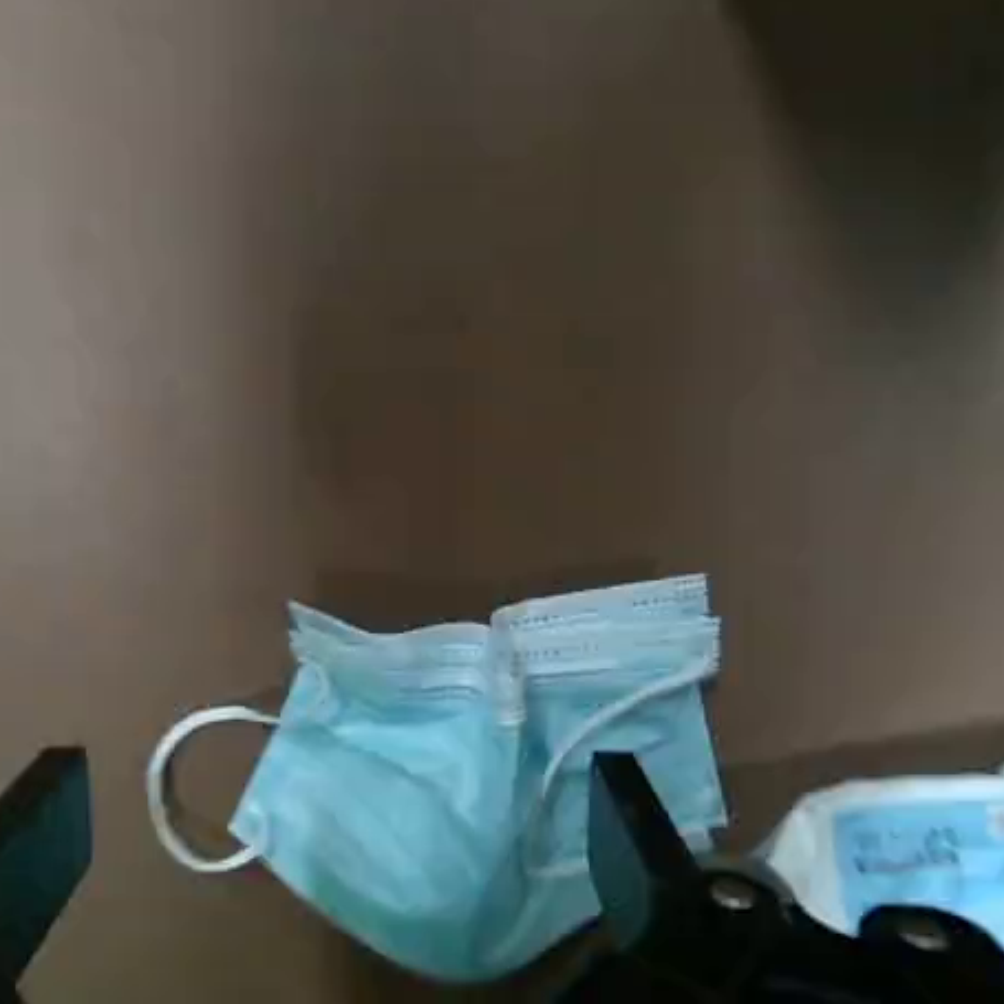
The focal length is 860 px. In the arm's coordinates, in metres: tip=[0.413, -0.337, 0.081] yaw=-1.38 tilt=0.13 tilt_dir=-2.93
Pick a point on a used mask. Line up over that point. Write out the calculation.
Used mask: pixel (413, 799)
Spot straight below the gripper: (364, 590)
Gap right in the image ≈ 0.013 m
Gap up in the image ≈ -0.053 m
Image right, in the arm's axes = (cos(yaw), sin(yaw)) = (cos(-1.38), sin(-1.38)) = (0.190, -0.982)
Image up, in the arm's axes = (-sin(yaw), cos(yaw)) = (0.982, 0.190)
Move = gap right × image right + gap up × image up = 0.013 × (0.190, -0.982) + (-0.053) × (0.982, 0.190) = (-0.050, -0.023) m
Goal = tip + move = (0.413, -0.337) + (-0.050, -0.023) = (0.363, -0.360) m
Distance to move = √((-0.050)² + (-0.023)²) = 0.055 m
Already lined up (within 0.02 m)? 0.055 ≥ 0.02, so no
